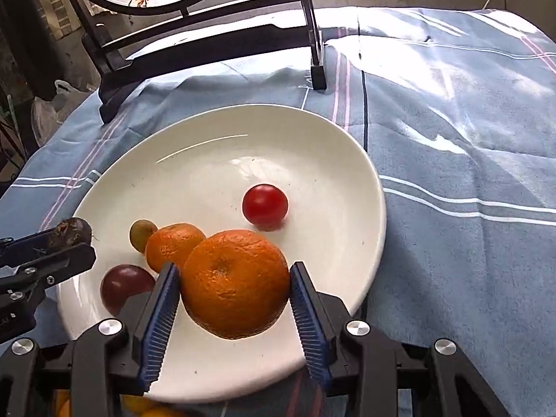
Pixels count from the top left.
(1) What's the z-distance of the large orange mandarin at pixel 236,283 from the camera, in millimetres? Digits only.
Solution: 107
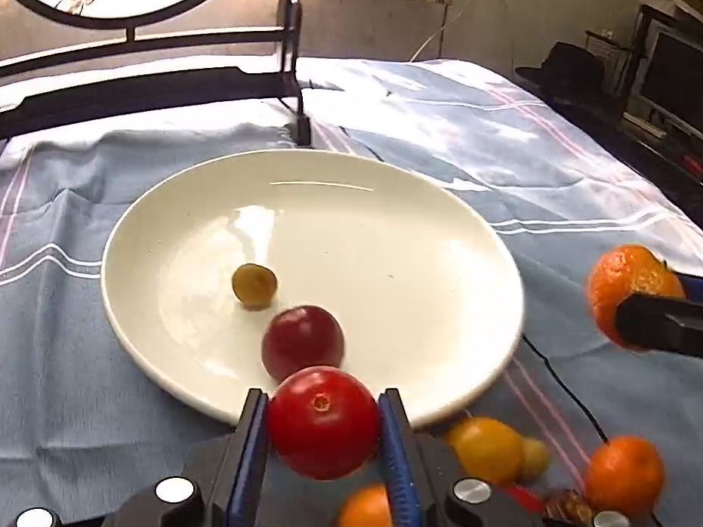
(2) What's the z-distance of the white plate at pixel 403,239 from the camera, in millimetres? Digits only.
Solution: 336
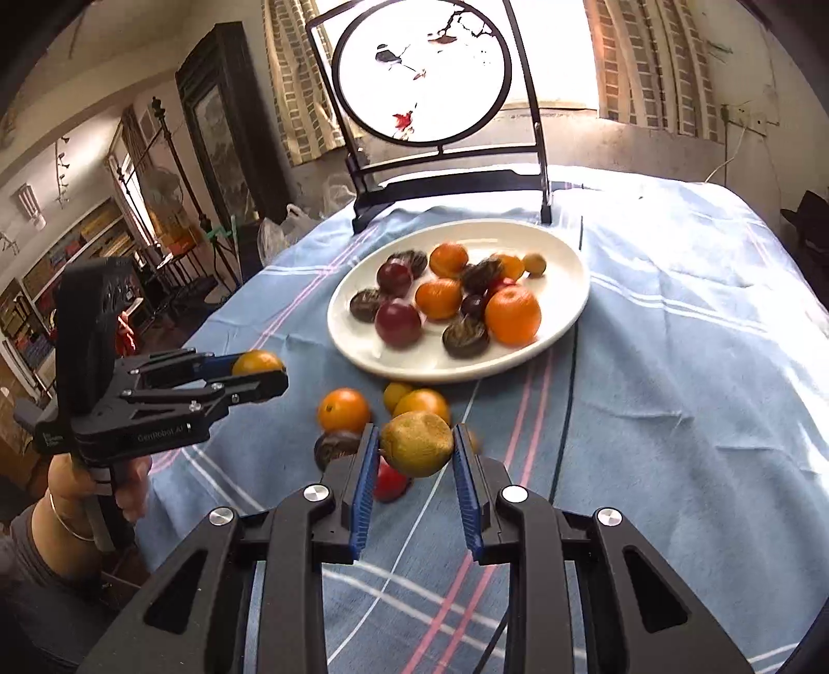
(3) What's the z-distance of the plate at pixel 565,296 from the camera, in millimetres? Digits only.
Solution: 259
